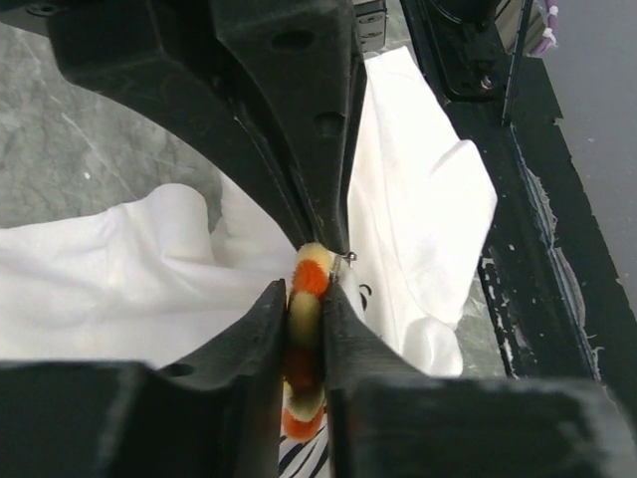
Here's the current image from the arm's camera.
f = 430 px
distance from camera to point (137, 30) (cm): 7.2
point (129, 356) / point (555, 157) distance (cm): 35.0
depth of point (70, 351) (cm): 22.3
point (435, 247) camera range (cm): 29.5
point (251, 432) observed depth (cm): 6.8
